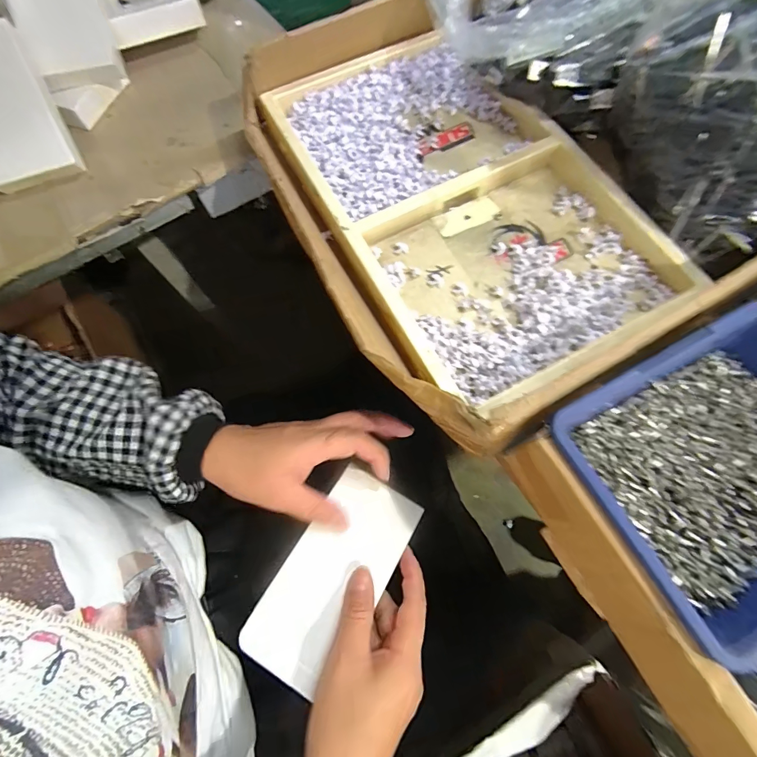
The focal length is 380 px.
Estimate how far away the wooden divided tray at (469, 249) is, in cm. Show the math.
Edges: (372, 50), (571, 372)
True size ≈ 28.8 cm
Apparent size = sqrt((571 - 372)^2 + (372 - 50)^2) = 379 px
Distance from the camera = focal length * true size / apparent size = 380 * 28.8 / 379 = 28.9 cm
